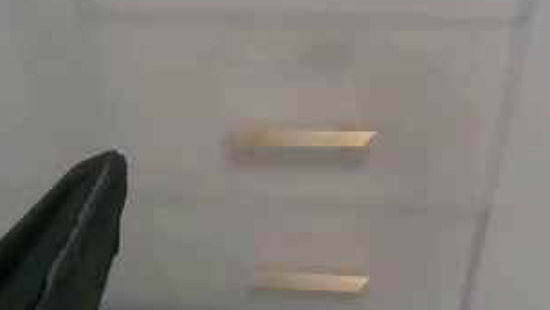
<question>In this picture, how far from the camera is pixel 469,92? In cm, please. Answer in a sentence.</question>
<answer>The camera sees pixel 469,92 at a depth of 56.5 cm.</answer>
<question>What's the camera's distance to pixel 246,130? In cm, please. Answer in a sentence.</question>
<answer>The camera sees pixel 246,130 at a depth of 64.1 cm.</answer>
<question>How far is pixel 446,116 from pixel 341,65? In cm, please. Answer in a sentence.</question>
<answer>The distance of pixel 446,116 from pixel 341,65 is about 11.8 cm.</answer>
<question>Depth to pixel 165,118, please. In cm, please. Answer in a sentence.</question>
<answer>Looking through the camera, pixel 165,118 is about 65.1 cm away.</answer>
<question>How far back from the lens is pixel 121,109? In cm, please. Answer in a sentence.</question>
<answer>The image puts pixel 121,109 at a depth of 65.2 cm.</answer>
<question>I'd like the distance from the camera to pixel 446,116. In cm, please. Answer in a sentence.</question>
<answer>From the viewpoint of this photo, pixel 446,116 is 58.8 cm away.</answer>
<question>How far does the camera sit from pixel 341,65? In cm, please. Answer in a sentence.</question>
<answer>Seen from the camera, pixel 341,65 lies at a depth of 57.0 cm.</answer>
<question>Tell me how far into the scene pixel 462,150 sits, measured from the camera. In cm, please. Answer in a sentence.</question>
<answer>From the viewpoint of this photo, pixel 462,150 is 61.2 cm away.</answer>
